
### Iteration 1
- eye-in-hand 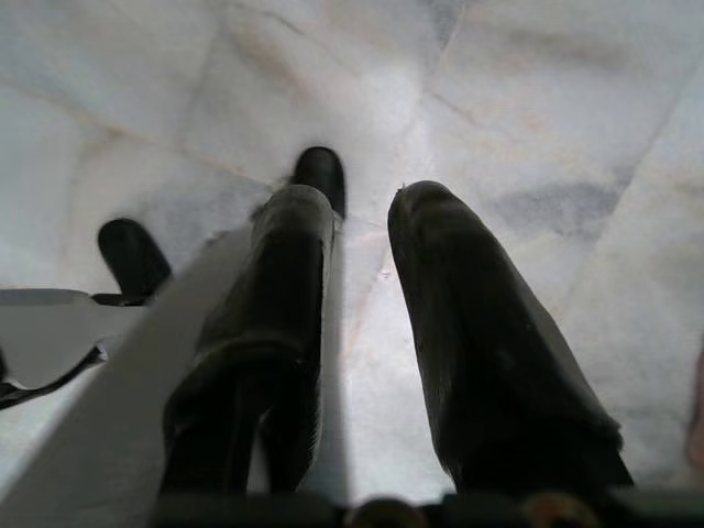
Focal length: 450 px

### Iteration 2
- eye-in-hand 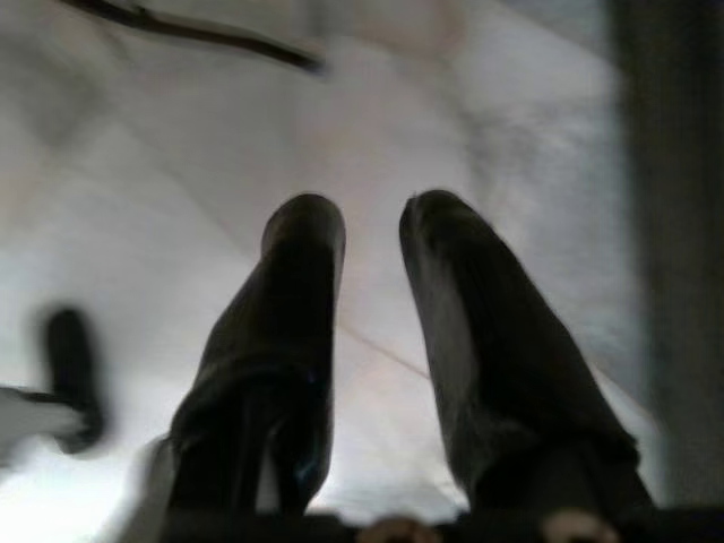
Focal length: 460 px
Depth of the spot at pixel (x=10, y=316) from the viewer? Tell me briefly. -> Maybe 0.581m.
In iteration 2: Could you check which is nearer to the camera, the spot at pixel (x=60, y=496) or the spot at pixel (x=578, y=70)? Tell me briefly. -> The spot at pixel (x=60, y=496) is closest.
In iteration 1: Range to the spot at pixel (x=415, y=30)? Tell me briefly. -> The camera is 0.579m from the spot at pixel (x=415, y=30).
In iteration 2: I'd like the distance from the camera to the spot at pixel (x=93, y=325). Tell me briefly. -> 0.594m from the camera.
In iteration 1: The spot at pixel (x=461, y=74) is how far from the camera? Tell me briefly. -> Approximately 0.591m.
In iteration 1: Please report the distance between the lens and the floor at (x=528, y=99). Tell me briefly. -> The depth is 0.602m.
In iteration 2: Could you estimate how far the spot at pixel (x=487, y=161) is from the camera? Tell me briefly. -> It's about 0.674m away.
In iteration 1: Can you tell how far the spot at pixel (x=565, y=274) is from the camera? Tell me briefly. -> 0.650m, roughly.
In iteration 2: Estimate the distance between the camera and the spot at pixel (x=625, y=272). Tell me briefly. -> Close to 0.746m.
